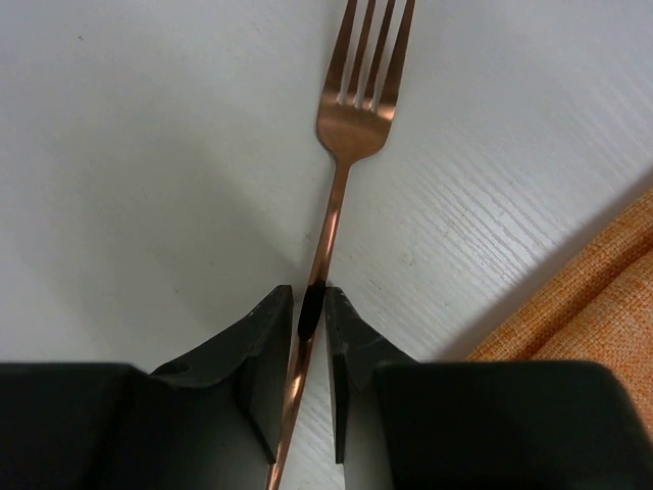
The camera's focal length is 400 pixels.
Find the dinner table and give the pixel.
(153,153)
